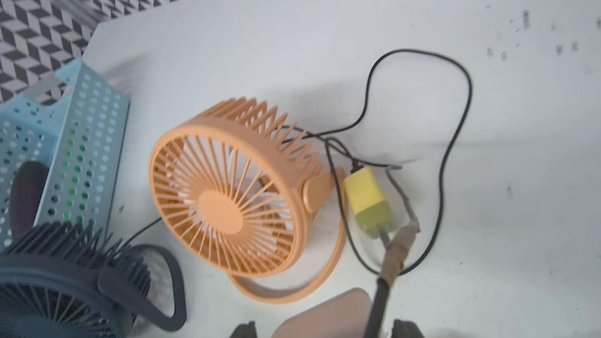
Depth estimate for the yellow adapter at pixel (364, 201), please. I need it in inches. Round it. 9
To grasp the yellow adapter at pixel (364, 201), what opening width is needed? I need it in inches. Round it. 1
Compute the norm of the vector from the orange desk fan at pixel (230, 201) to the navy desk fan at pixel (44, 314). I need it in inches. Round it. 7
